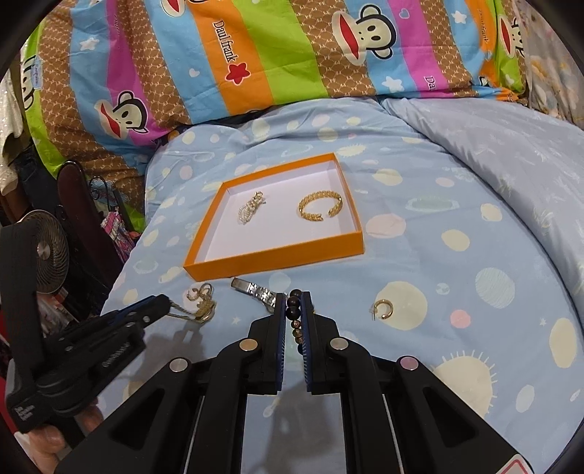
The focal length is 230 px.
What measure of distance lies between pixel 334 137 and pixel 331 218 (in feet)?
0.932

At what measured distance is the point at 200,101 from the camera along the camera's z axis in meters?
0.526

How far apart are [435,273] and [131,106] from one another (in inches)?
33.36

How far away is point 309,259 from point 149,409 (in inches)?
7.94

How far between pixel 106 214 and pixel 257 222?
624 millimetres

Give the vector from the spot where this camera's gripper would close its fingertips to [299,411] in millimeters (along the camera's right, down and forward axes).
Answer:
(3, 89, 9)

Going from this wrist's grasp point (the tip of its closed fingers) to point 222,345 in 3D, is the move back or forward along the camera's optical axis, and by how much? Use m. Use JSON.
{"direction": "forward", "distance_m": 0.068}

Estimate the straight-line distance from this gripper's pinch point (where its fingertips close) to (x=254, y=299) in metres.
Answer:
0.108

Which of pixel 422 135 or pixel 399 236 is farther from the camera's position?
pixel 422 135

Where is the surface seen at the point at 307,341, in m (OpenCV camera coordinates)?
(0.005, 0.037, 0.082)

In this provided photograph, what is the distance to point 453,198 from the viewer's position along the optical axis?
24.5cm

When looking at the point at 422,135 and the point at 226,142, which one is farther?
the point at 226,142

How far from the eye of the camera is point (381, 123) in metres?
0.446

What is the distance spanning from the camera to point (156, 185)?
0.614 metres

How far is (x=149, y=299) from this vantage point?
16.6 cm

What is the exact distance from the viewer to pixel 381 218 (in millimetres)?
259

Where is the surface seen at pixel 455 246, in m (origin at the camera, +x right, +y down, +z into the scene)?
(0.172, 0.001, 0.197)

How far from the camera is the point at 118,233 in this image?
1.659 ft

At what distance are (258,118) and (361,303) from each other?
0.582 meters

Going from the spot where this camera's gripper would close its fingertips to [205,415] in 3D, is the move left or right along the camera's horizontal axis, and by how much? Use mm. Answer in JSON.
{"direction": "left", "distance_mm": 23}

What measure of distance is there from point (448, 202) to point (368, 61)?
514mm

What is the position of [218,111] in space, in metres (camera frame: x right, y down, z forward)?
(-0.218, -0.387, 0.549)

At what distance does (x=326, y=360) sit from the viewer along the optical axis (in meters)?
0.070

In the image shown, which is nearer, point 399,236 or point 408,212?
point 399,236

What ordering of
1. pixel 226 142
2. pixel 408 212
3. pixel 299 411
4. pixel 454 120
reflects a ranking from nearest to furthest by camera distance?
1. pixel 299 411
2. pixel 408 212
3. pixel 454 120
4. pixel 226 142

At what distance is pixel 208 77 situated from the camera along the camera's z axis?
1.552 ft

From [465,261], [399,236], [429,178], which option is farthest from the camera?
[429,178]
